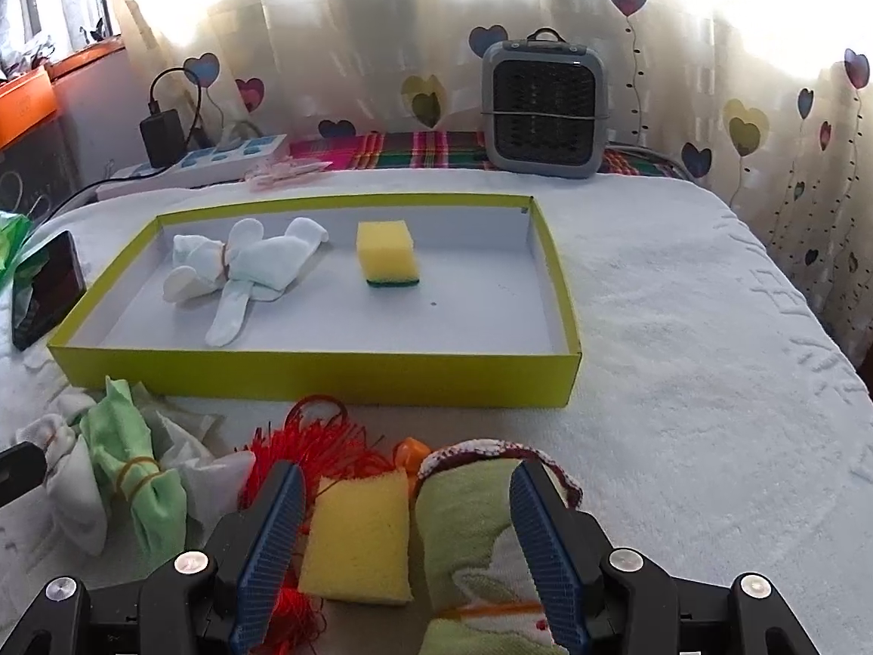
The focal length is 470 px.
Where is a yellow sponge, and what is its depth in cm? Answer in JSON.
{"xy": [388, 251], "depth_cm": 24.8}
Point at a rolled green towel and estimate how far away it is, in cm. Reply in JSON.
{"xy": [482, 603], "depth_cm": 10.9}
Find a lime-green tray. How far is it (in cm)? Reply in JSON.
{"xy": [316, 376], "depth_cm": 19.5}
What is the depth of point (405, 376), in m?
0.191
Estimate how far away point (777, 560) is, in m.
0.129
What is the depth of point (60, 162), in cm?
53.3
